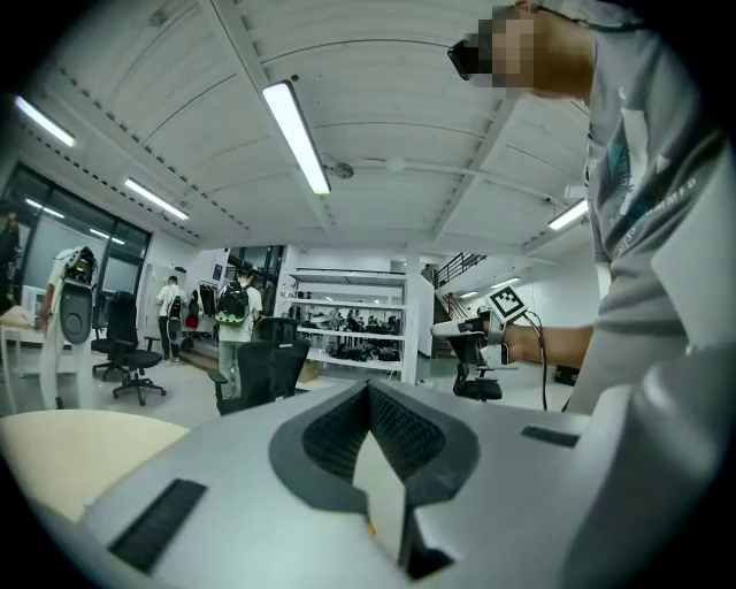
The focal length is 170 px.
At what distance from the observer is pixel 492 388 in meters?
1.694

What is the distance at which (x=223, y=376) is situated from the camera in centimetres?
91.2

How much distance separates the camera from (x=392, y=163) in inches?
55.48

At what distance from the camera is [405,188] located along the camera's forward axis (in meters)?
2.132

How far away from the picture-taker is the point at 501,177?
1.492 m

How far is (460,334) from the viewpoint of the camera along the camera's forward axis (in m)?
0.314

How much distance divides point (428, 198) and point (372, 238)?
4.362 ft

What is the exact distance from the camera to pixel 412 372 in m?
2.509

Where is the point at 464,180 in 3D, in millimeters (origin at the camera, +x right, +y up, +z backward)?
(1206, 1428, -1762)

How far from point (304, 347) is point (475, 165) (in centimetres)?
244.7

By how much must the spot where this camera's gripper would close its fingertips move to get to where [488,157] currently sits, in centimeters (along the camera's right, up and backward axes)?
(118.2, 140.9, -111.7)

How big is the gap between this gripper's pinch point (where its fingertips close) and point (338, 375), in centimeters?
323.1

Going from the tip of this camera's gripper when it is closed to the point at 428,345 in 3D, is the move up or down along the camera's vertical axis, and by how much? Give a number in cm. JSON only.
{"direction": "down", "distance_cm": 140.6}

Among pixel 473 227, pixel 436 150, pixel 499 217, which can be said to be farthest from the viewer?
pixel 473 227

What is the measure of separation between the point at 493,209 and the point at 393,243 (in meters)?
1.854

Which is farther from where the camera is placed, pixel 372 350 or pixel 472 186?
pixel 372 350

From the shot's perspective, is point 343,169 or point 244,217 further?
point 244,217

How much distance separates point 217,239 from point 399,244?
14.560 ft

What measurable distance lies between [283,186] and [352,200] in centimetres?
105.5

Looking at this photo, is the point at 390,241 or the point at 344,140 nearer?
the point at 344,140

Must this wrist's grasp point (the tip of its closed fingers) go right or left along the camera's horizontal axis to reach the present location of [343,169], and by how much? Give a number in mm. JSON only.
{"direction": "left", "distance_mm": 237}

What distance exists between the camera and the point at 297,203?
8.328 feet

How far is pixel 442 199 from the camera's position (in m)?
2.255

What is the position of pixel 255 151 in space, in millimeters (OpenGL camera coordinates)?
(-1304, 1683, -1472)

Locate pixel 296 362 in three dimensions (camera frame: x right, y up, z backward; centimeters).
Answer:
(-50.2, -48.6, -112.9)

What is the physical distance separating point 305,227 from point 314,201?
3.826ft

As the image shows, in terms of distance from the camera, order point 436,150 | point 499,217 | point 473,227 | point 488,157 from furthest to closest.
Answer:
1. point 473,227
2. point 499,217
3. point 436,150
4. point 488,157
